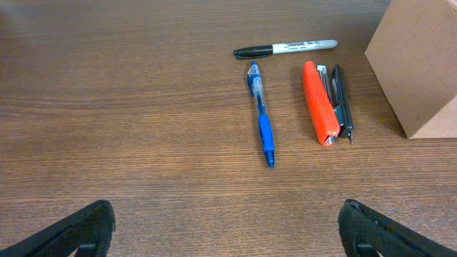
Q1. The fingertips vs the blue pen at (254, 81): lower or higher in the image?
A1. lower

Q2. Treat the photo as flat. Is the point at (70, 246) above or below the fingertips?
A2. below

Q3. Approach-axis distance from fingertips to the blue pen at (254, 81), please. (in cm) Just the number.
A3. 19.8

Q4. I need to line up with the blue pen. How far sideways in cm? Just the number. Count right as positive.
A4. 3.0

